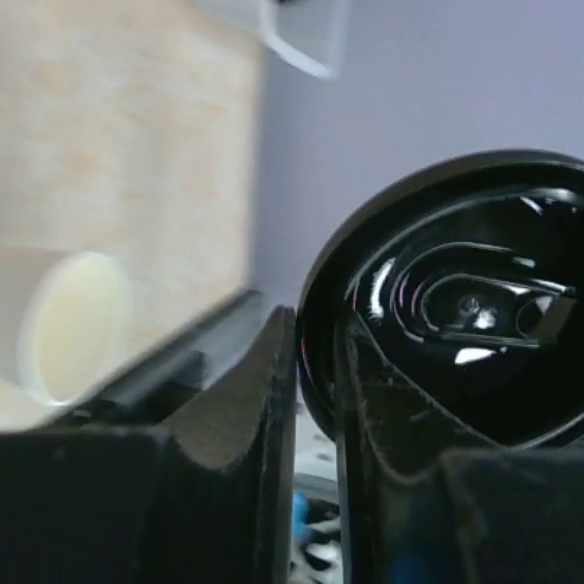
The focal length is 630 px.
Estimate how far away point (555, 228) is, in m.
0.143
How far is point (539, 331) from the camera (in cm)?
15.3
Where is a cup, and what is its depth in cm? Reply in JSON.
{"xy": [18, 309], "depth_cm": 31.8}
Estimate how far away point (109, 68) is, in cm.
52.3
